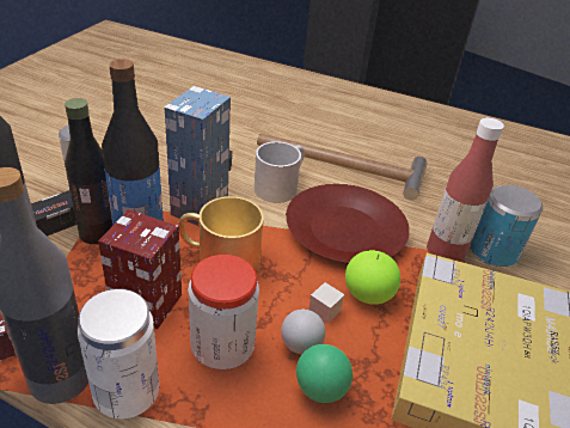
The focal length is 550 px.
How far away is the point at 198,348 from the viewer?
676 millimetres

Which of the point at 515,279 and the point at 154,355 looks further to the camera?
the point at 515,279

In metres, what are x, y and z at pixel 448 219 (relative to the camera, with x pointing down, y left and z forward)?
(0.008, -0.240, 0.839)

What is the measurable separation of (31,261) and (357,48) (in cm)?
236.5

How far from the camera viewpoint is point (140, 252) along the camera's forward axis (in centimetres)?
65.4

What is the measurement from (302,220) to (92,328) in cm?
44.4

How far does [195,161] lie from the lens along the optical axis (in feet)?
2.688

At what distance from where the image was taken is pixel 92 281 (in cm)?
78.5

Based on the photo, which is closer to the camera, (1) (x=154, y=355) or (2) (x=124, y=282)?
(1) (x=154, y=355)

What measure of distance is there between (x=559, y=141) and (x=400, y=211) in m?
0.485

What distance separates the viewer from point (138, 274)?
67.4 cm

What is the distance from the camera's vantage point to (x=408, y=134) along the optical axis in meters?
1.182

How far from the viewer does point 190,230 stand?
890 mm

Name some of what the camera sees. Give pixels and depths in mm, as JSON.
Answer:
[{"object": "mug", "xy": [231, 224], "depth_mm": 844}, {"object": "bottle", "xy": [86, 175], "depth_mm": 761}, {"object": "box", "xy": [143, 261], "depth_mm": 654}]

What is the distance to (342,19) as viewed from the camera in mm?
2599

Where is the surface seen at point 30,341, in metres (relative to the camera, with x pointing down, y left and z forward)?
(0.133, 0.265, 0.558)

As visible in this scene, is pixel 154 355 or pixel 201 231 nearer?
pixel 154 355

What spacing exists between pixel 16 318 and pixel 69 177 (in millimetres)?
284
